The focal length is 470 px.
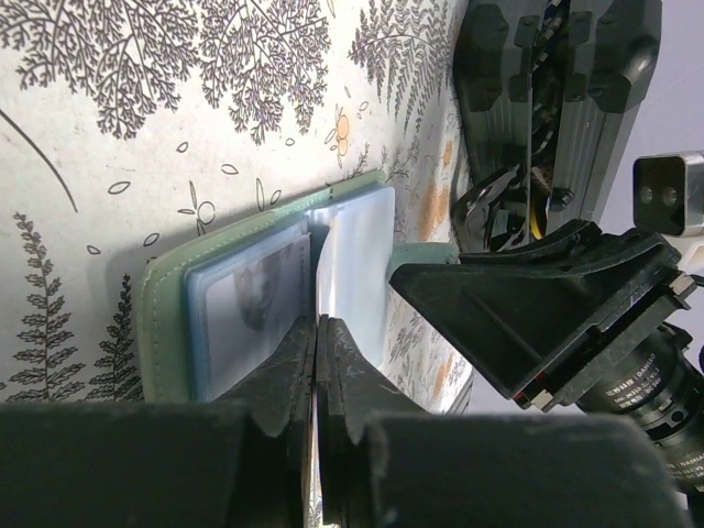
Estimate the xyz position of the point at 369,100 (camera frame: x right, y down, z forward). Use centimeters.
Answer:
(0.7, -7.3, 21.2)

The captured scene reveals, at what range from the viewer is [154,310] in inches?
4.24

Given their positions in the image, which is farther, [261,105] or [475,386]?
[475,386]

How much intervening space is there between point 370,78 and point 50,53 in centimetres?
14.8

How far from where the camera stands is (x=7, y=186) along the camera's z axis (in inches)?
3.11

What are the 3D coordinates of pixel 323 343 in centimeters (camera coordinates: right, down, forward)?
(-0.7, 1.9, 11.5)

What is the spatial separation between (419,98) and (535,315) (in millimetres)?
136

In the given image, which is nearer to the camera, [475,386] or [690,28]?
[690,28]

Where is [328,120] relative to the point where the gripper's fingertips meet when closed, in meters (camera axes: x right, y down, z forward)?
(0.001, -0.075, 0.032)

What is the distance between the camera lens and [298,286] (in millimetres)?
162

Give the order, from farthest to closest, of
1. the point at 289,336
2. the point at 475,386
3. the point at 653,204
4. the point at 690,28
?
the point at 475,386 > the point at 690,28 > the point at 653,204 > the point at 289,336

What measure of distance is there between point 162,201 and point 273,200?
4.9 centimetres

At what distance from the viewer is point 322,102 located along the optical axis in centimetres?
17.5

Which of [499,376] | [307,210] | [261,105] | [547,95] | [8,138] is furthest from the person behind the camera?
[547,95]

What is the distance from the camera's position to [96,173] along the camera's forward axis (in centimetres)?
9.5

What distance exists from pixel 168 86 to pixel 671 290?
0.724 feet

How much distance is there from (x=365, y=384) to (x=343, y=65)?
13.9cm

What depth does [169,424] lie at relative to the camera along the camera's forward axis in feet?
0.10

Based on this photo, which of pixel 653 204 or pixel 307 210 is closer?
pixel 307 210

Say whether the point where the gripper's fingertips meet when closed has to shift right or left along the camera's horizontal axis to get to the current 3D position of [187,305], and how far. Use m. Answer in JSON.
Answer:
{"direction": "left", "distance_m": 0.029}

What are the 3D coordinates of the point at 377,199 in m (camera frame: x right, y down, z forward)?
(0.011, -0.029, 0.212)

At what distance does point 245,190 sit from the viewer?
14.2 centimetres

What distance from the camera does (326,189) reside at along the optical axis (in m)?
0.19

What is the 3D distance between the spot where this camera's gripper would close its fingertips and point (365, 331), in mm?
78

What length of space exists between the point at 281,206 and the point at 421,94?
0.16 m

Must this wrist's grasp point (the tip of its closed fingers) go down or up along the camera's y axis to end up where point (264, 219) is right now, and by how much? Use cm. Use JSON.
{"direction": "up", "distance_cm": 3.4}

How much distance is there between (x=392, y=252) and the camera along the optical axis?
244mm
